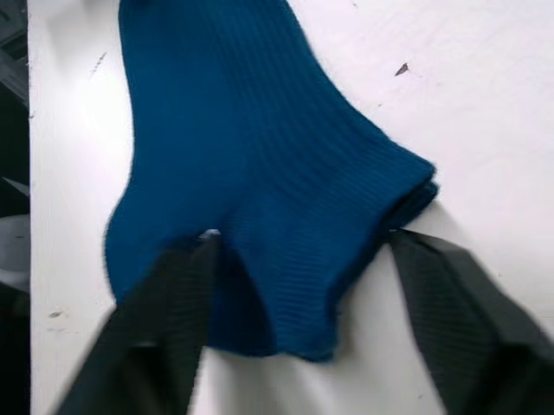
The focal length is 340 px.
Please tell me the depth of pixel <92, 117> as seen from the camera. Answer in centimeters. 16 centimeters or so.
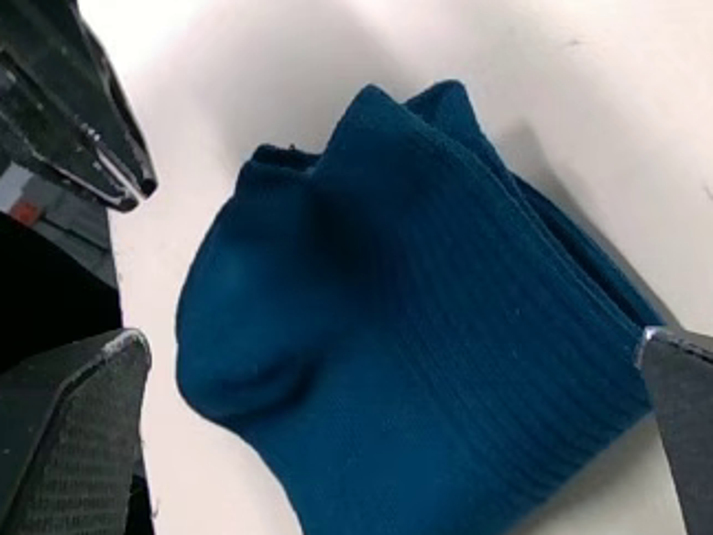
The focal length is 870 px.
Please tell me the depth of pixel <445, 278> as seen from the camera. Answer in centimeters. 18 centimeters or so.
